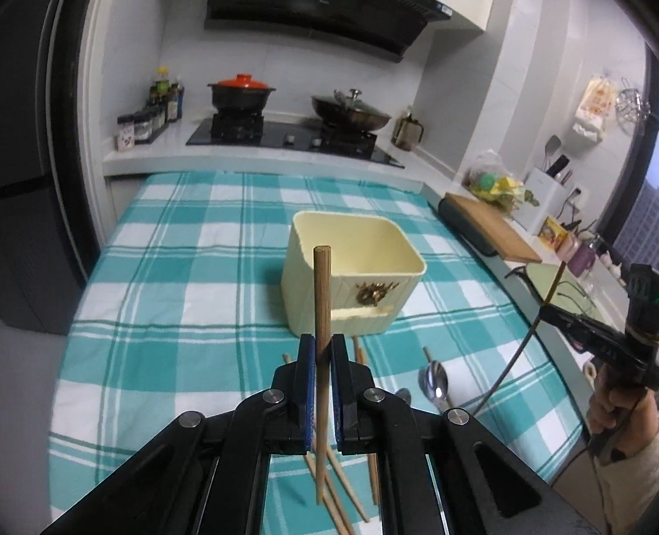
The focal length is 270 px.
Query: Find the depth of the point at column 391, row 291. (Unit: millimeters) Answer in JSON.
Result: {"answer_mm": 327}
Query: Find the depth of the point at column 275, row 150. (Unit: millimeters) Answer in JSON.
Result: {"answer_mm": 758}
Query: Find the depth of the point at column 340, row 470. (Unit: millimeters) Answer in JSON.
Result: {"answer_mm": 230}
